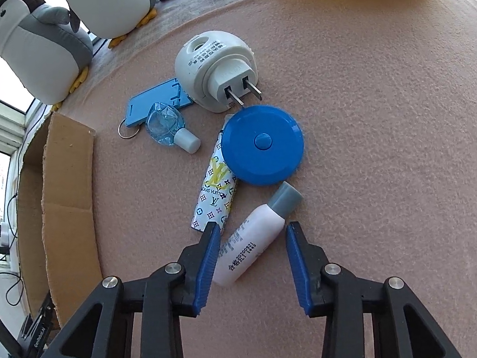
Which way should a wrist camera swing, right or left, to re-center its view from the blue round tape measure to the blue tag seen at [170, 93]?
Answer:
Left
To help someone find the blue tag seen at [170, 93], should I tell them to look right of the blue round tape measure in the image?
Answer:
No
